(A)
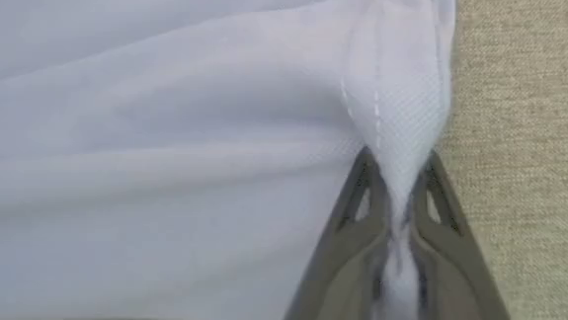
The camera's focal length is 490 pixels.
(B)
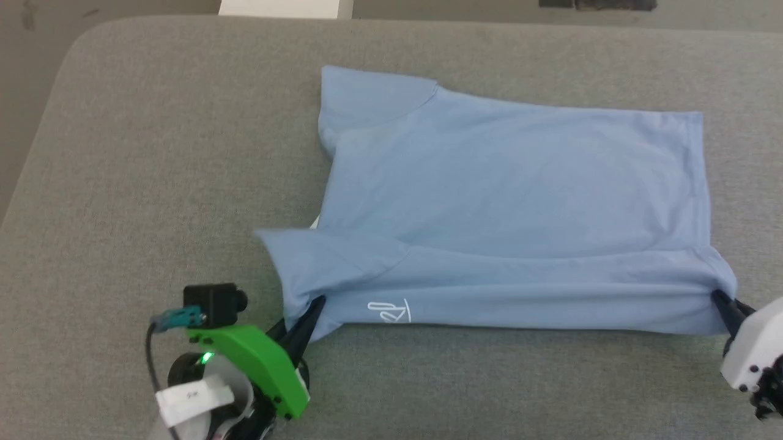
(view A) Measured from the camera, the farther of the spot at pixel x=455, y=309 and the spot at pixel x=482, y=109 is the spot at pixel x=482, y=109.
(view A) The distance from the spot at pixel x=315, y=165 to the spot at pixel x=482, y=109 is 5.0 centimetres.
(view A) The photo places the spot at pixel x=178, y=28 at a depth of 16.1 centimetres.
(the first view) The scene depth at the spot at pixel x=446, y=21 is 13.5 centimetres.
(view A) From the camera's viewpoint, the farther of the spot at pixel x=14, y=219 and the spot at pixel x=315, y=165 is the spot at pixel x=14, y=219.
